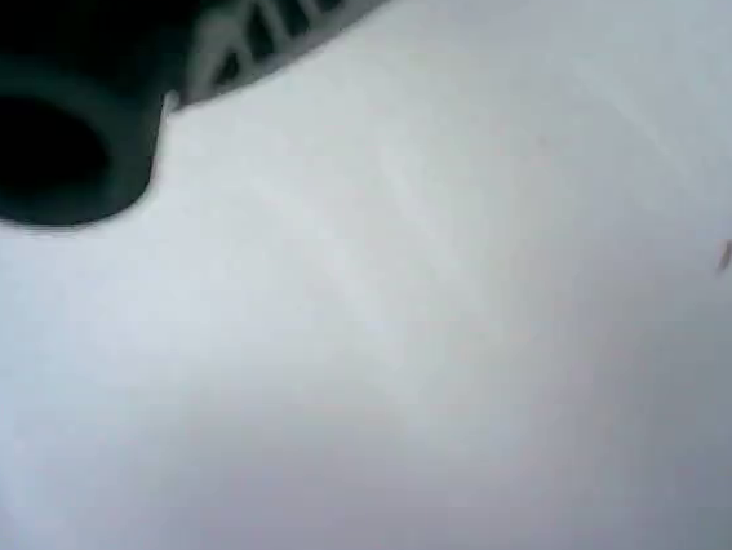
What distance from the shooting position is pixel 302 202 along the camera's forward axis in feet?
0.623

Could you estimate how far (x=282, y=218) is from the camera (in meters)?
0.193

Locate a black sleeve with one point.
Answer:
(47,145)

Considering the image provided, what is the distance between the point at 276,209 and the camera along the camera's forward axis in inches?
7.54

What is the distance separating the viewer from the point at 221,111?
0.574 ft

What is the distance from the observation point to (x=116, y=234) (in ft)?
0.649

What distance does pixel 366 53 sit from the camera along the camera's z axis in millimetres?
166
